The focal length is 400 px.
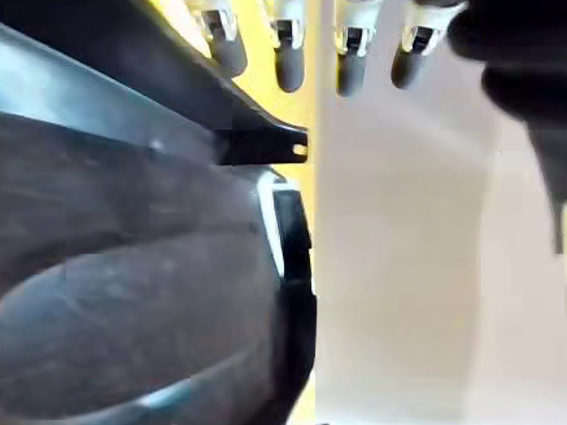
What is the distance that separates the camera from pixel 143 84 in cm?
11.8

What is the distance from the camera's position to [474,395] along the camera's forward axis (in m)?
0.63

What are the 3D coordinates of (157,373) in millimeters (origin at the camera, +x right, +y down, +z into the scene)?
(-37, 49, 126)

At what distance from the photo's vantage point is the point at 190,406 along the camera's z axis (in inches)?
5.44

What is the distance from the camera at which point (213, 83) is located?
4.83 inches

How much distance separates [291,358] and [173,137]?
0.441ft

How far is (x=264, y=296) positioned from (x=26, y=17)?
14.5 centimetres

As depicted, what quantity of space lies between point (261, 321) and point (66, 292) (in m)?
0.10

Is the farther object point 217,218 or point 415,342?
point 415,342

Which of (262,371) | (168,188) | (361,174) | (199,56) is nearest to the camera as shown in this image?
(199,56)

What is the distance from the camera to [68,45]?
0.10m

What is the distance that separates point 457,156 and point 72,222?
56.8 centimetres

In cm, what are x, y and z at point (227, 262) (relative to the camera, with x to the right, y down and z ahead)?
(-2.3, 2.1, 17.1)

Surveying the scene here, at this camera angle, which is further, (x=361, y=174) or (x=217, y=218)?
(x=361, y=174)

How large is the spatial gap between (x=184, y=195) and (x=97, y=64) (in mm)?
52

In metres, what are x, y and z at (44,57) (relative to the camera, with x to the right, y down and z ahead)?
(-0.053, -0.035, 0.098)

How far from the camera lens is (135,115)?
12.3cm

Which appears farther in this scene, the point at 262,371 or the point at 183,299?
the point at 262,371

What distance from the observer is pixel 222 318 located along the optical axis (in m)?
0.17

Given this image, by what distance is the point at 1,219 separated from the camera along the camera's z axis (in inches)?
3.99

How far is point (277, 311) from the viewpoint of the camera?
210 millimetres

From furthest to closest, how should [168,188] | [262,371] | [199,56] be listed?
[262,371] → [168,188] → [199,56]

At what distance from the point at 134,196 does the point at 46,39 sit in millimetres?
46
